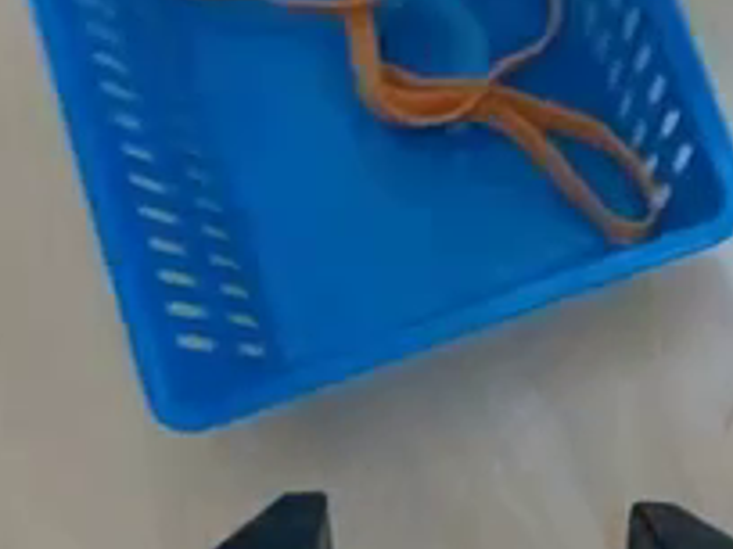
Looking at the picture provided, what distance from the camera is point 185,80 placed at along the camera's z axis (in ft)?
0.921

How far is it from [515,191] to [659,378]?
52 mm

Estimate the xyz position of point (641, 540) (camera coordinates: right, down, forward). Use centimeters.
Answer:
(2.4, 2.3, 9.9)

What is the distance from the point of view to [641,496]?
24.7 centimetres

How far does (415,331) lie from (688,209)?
58mm

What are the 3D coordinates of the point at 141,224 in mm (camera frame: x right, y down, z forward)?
(-44, -10, 231)

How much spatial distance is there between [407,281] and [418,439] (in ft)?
0.117

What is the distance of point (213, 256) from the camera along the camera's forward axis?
0.837 ft

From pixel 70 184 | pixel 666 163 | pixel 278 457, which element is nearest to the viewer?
pixel 666 163

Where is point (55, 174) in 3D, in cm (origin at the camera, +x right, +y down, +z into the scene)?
(-7.7, -2.5, 29.3)

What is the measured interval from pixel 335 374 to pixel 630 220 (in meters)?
0.080

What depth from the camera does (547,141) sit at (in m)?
0.259

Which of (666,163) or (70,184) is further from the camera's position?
(70,184)

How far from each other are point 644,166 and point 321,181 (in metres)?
0.074

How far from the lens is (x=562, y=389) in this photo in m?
0.255

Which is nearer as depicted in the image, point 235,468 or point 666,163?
point 666,163

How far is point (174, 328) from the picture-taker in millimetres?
224

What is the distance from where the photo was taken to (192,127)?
0.273 meters

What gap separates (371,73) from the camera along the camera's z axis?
0.266 meters

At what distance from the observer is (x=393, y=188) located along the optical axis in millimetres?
269

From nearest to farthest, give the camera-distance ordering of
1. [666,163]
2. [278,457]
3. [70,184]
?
[666,163], [278,457], [70,184]

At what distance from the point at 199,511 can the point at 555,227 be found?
104 mm
